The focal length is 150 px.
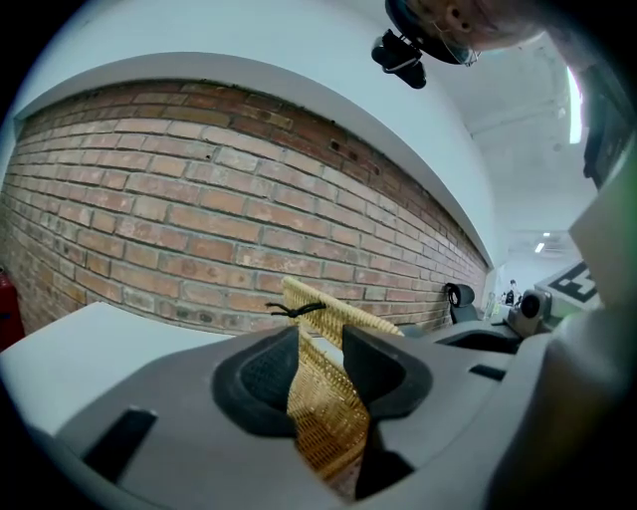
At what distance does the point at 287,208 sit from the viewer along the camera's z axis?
0.38 m

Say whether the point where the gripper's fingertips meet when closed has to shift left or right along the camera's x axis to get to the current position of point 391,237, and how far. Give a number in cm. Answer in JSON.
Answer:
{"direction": "right", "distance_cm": 27.4}

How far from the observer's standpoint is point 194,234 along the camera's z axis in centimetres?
28.9

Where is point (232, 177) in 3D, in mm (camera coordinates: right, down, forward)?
(-213, -189, 317)

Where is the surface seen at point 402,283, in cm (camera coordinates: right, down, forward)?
(36.0, 12.6, 59.3)

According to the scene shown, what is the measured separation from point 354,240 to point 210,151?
0.48 m

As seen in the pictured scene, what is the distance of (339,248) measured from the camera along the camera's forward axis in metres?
0.45

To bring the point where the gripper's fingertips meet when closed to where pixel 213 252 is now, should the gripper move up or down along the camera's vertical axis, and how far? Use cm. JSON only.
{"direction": "up", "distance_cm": 5.8}

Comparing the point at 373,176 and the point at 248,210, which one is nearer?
the point at 248,210

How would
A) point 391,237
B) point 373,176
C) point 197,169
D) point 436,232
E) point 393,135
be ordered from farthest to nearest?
1. point 436,232
2. point 391,237
3. point 373,176
4. point 393,135
5. point 197,169

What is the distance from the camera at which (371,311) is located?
0.52 metres

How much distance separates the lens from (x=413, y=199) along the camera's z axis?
2.004 feet

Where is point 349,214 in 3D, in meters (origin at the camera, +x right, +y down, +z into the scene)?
(0.098, -0.126, 0.462)

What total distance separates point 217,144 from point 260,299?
41.7 cm

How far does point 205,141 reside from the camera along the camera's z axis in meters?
0.28

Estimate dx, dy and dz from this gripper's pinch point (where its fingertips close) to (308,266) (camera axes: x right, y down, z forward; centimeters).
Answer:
(-3.8, -2.0, 30.0)

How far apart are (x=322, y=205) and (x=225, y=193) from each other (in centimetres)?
26.0

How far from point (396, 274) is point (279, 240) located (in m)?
0.48

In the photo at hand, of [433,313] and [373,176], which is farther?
[433,313]

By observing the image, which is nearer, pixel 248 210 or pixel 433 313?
pixel 248 210

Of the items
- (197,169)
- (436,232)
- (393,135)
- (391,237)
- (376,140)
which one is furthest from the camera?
(436,232)

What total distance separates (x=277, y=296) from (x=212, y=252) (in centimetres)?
19.3

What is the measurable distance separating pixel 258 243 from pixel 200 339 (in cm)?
28.3

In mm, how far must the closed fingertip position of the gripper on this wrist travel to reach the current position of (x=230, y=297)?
318

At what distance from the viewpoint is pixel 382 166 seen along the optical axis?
1.702 feet

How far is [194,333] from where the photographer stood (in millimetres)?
284

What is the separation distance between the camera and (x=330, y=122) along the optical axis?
0.41 m
